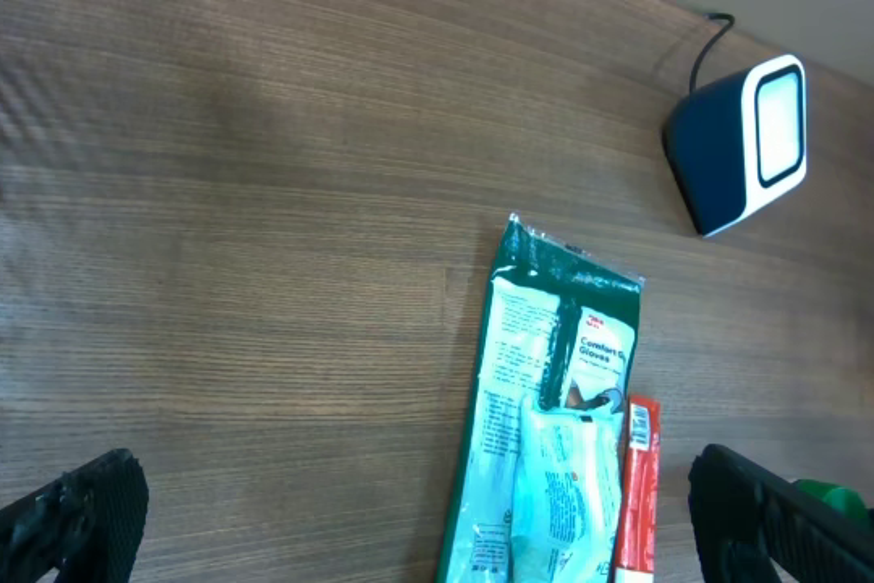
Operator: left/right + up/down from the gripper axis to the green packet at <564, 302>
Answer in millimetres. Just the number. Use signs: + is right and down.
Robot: +102, +97
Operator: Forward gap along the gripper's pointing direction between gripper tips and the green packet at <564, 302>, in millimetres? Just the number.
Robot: 260
